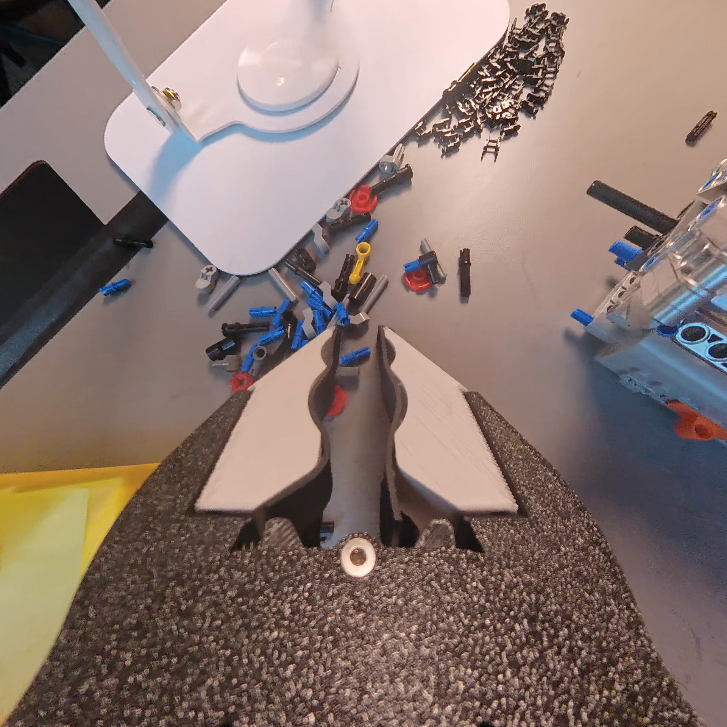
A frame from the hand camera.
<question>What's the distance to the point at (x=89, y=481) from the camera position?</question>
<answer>99 mm.</answer>
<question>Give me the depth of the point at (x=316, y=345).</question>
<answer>118 mm.</answer>
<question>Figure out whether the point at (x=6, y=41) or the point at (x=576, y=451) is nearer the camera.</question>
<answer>The point at (x=576, y=451).</answer>
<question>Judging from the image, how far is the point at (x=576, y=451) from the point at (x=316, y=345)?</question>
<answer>122 mm.</answer>
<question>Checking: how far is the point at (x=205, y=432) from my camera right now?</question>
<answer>81 mm.</answer>
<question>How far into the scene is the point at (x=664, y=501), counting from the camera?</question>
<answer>127 mm.</answer>
